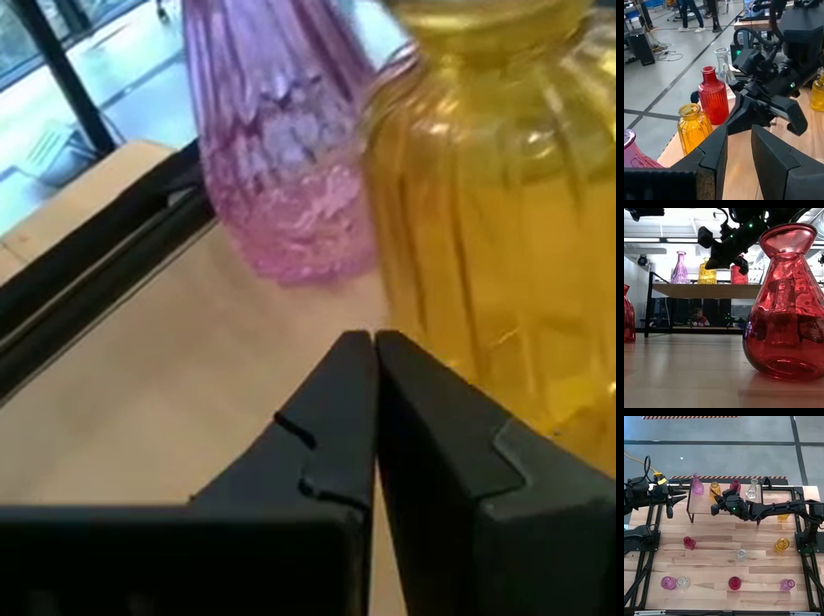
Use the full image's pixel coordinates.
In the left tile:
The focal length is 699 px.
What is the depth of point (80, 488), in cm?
19.2
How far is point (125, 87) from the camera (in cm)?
299.5
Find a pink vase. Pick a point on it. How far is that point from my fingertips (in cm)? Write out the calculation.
Where the fingertips would meet: pixel (378, 357), depth ≈ 10.9 cm
Pink vase: pixel (262, 88), depth ≈ 19.1 cm
Ahead = object depth − fingertip depth = 19.1 − 10.9 = 8.2 cm
Right of the fingertips ≈ -2.3 cm
Down from the fingertips ≈ -5.9 cm
Total distance = √(ahead² + right² + down²) = √(8.2² + (-2.3)² + (-5.9)²) = 10.4 cm
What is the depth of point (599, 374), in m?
0.13
